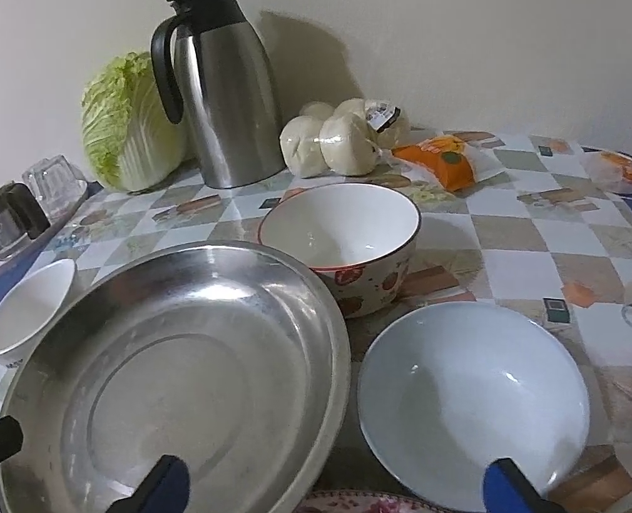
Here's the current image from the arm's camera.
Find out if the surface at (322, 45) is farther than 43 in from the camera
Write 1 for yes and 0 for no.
0

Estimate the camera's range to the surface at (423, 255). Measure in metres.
0.320 m

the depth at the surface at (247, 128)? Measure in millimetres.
466 mm

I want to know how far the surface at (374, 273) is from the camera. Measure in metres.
0.235 m

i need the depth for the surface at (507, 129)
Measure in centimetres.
52.5 cm

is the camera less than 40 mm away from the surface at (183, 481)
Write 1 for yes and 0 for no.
0

